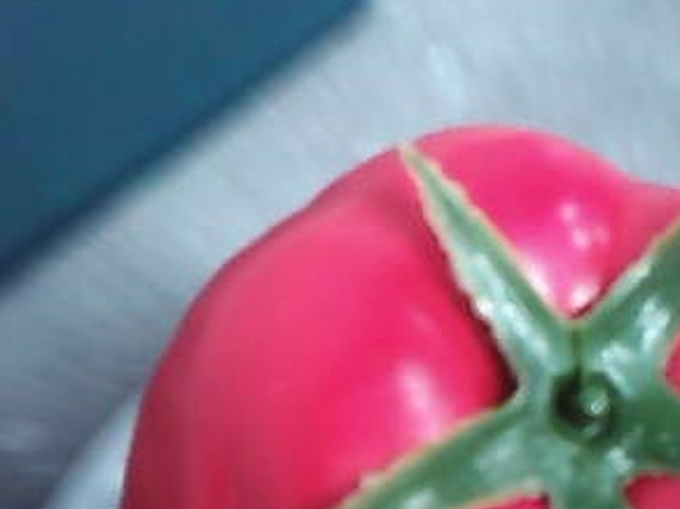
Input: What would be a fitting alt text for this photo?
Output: A close-up of a shiny pinkish-red tomato with a green star-shaped stem, in front of a blurry grey surface.
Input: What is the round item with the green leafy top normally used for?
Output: Eating or cooking
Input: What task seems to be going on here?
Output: The gripper seems to be near a tomato, perhaps to pick it up or having just put it down.
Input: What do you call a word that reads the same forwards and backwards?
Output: A palindrome
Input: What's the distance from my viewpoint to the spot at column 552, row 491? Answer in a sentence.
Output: From where the picture was taken, the spot at column 552, row 491 is about 90 mm away.
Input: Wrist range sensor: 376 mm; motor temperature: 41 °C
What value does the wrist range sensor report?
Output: The wrist range sensor reports 376 mm.
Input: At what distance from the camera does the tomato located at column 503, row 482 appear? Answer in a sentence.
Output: Along the camera's viewing axis, the tomato located at column 503, row 482 is 89 mm out.
